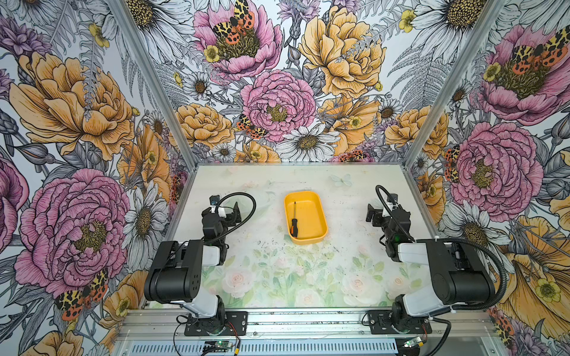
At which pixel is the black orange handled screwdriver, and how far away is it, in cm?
(294, 232), 95.8 cm
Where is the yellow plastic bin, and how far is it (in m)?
(307, 207), 1.056 m
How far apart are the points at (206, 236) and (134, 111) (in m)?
0.530
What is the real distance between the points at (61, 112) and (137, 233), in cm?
44.9
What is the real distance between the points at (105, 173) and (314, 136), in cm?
85.0
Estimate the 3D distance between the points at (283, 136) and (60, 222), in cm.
85.8
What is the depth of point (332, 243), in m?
0.943
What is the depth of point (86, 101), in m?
0.622
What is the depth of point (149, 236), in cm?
89.5
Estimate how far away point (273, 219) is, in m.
1.015
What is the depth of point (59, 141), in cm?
54.9
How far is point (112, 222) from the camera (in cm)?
71.2
